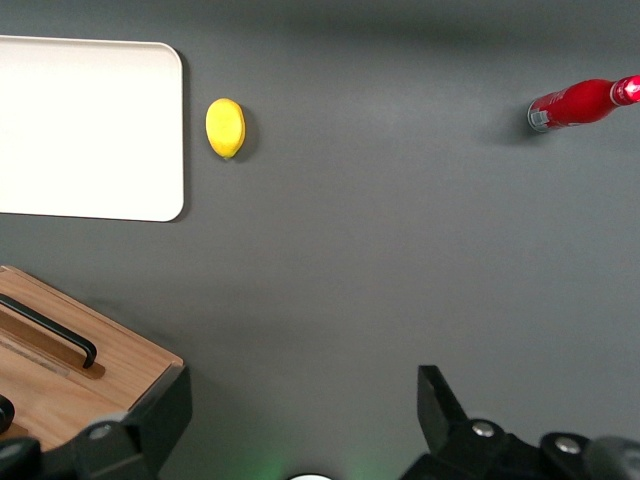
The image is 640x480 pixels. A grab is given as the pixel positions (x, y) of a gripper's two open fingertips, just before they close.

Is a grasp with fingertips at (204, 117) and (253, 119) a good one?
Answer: Yes

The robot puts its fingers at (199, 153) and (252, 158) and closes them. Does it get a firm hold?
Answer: No

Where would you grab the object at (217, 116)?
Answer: [[201, 130], [258, 127]]

